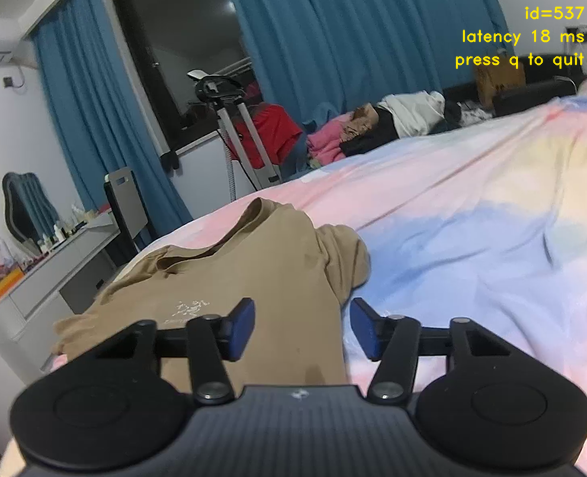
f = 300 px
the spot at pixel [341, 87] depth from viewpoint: 144 centimetres.
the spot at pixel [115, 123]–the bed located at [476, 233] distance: 193 centimetres.
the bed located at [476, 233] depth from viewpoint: 29 centimetres.
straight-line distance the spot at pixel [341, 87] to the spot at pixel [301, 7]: 51 centimetres.
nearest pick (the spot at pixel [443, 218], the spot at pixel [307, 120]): The spot at pixel [443, 218].
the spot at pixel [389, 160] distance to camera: 55 centimetres.
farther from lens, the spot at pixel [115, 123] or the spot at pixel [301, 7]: The spot at pixel [115, 123].
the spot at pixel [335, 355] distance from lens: 23 centimetres.
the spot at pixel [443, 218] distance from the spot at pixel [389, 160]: 24 centimetres.
